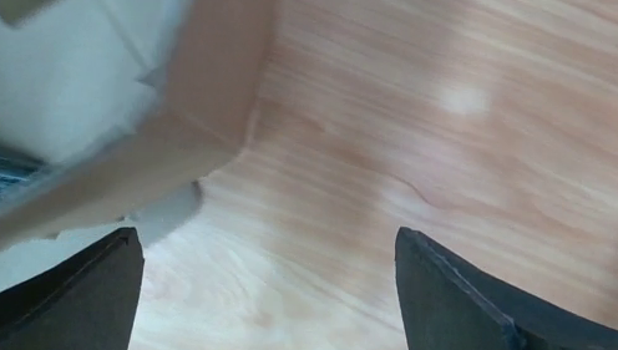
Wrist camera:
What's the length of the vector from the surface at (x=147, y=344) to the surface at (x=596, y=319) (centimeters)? 20 cm
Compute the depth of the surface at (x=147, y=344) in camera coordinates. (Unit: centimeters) 24 cm
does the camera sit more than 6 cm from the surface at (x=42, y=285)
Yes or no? Yes
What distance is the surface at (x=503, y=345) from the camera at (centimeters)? 8 cm
